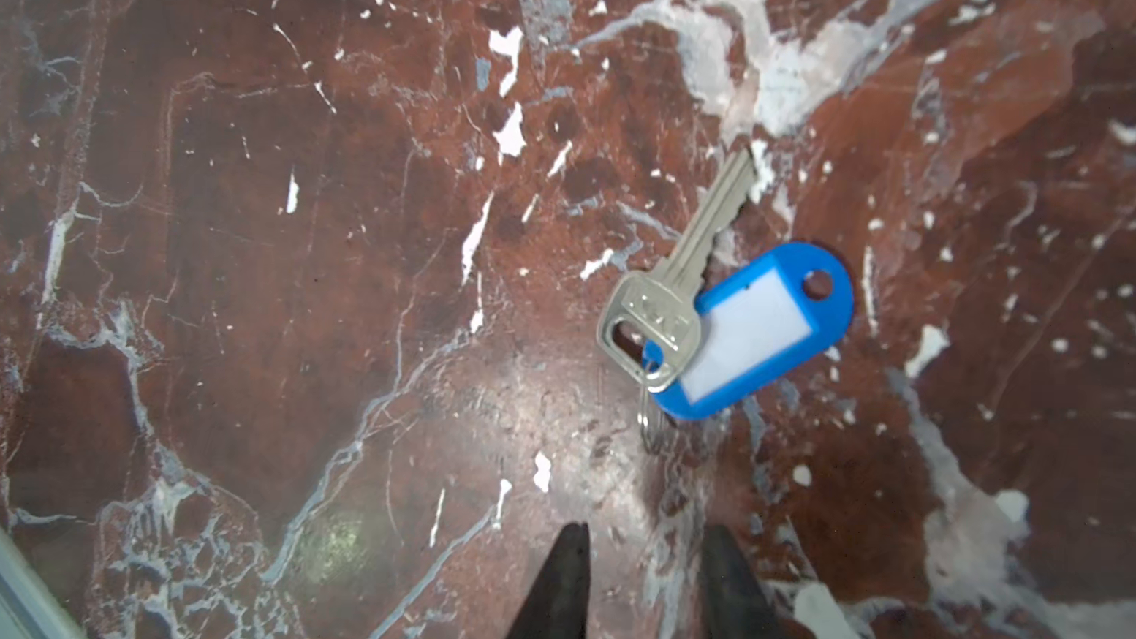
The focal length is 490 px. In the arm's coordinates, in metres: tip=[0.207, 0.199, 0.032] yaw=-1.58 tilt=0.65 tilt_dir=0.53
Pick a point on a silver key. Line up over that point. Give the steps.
Silver key: at (649, 314)
Spot straight below the gripper: (664, 507)
Error right in the picture: about -0.002 m
Error up in the picture: about 0.041 m
Picture right, in the arm's axes = (cos(yaw), sin(yaw)) = (cos(-1.58), sin(-1.58)) = (-0.009, -1.000)
Picture up, in the arm's axes = (-sin(yaw), cos(yaw)) = (1.000, -0.009)
Move = error right * picture right + error up * picture up = -0.002 * (-0.009, -1.000) + 0.041 * (1.000, -0.009) = (0.041, 0.002) m
Goal = tip + move = (0.207, 0.199) + (0.041, 0.002) = (0.248, 0.201) m
Distance to move = sqrt(0.041^2 + 0.002^2) = 0.041 m
Lined up before moving (within 0.02 m)? 0.041 >= 0.02, so no
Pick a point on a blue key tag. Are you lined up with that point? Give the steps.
Blue key tag: at (775, 314)
Spot straight below the gripper: (664, 507)
Error right in the picture: about 0.027 m
Error up in the picture: about 0.041 m
Picture right, in the arm's axes = (cos(yaw), sin(yaw)) = (cos(-1.58), sin(-1.58)) = (-0.009, -1.000)
Picture up, in the arm's axes = (-sin(yaw), cos(yaw)) = (1.000, -0.009)
Move = error right * picture right + error up * picture up = 0.027 * (-0.009, -1.000) + 0.041 * (1.000, -0.009) = (0.041, -0.027) m
Goal = tip + move = (0.207, 0.199) + (0.041, -0.027) = (0.248, 0.172) m
Distance to move = sqrt(0.041^2 + (-0.027)^2) = 0.049 m
Lined up (within 0.02 m)? 0.049 >= 0.02, so no
